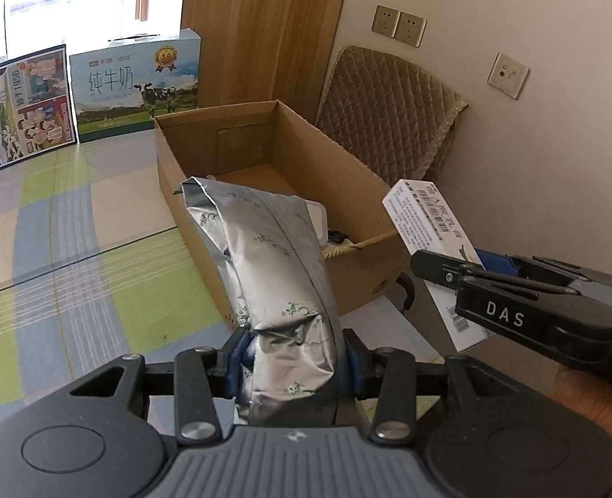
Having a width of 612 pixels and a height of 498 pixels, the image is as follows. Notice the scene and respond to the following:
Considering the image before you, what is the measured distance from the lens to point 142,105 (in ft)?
1.866

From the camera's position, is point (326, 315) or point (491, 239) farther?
point (491, 239)

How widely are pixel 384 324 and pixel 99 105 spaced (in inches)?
24.91

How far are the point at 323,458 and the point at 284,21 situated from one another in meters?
0.959

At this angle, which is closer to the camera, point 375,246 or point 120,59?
point 375,246

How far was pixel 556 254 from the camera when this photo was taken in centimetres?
60.1

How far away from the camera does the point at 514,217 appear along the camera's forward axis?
26.16 inches

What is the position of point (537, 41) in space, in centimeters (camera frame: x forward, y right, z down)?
(46.8, 48.8, -43.5)

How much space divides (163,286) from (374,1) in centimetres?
88.6

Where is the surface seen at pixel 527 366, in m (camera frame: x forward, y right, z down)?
(0.717, 0.601, 0.312)

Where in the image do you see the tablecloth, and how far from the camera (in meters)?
(57, 247), 0.368 meters

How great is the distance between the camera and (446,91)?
25.38 inches

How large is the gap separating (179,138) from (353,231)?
28.4cm

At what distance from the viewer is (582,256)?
548 mm

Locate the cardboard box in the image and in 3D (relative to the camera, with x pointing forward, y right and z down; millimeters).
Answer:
(347, 180), at (429, 55, -90)

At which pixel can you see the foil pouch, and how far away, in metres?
[273,278], 0.111 metres

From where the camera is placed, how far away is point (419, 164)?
2.430 feet

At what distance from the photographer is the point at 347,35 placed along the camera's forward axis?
844mm

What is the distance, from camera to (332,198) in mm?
469
